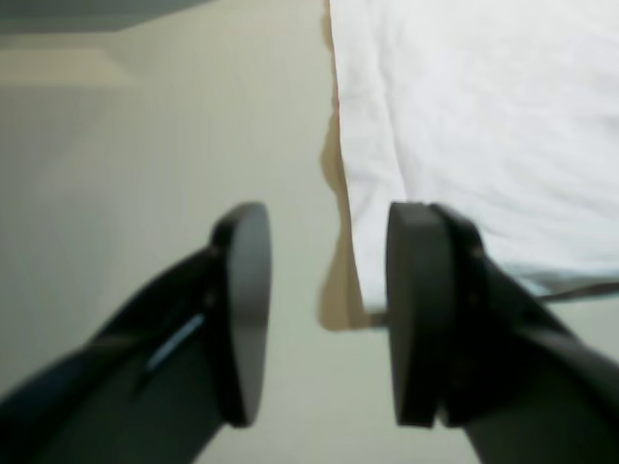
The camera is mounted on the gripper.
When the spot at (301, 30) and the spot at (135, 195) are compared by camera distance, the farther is the spot at (301, 30).
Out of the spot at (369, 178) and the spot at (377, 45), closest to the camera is the spot at (369, 178).
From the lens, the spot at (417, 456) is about 16.1 cm away.
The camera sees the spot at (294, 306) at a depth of 21.4 cm.
